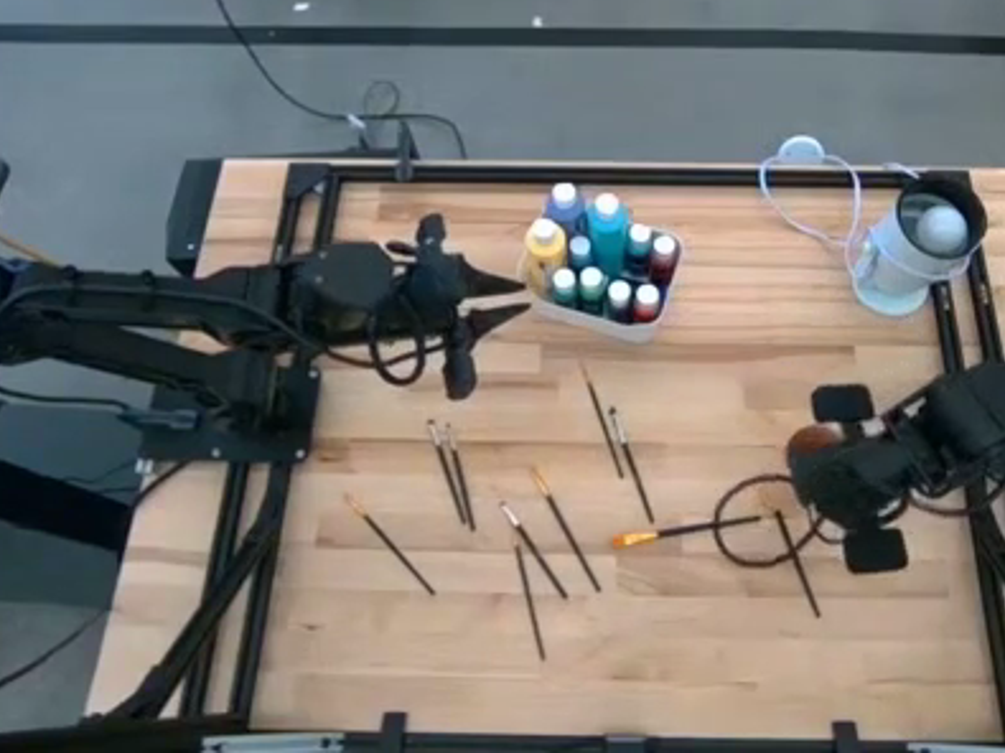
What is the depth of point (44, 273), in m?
0.691
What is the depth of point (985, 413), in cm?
64.7
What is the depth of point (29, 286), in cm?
68.2
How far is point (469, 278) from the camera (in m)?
0.799
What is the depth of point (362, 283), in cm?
67.6
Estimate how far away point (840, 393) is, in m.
0.831
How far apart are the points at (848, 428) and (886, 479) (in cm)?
15.3
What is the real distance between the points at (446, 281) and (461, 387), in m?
0.103
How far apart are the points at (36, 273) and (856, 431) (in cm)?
76.7
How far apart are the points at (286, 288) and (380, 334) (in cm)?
9.2
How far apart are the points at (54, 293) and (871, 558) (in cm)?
76.4
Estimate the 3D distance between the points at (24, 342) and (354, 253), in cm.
31.1
